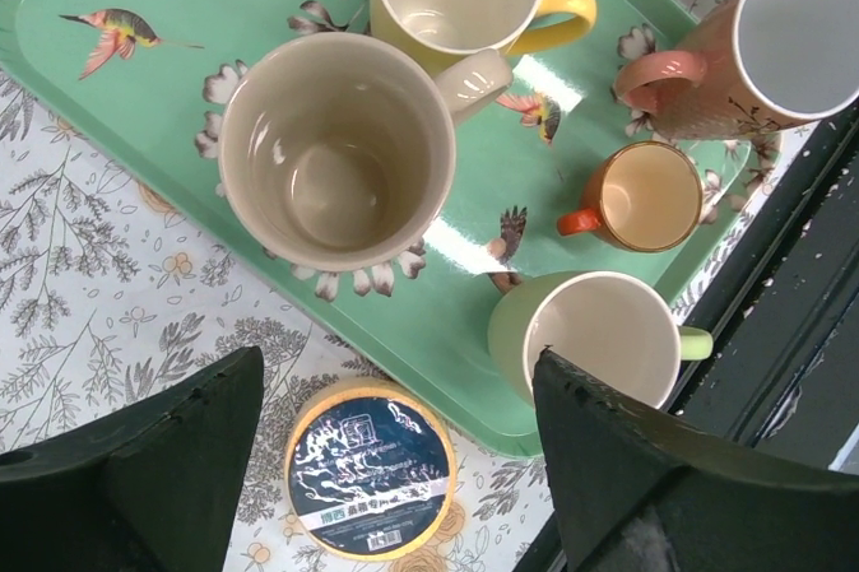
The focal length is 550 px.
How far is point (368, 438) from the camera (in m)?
0.323
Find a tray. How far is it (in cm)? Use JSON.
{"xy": [135, 105], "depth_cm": 33.6}
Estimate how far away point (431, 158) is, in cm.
23.1
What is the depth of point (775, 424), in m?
0.391
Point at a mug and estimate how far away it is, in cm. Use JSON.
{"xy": [338, 136], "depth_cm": 32.4}
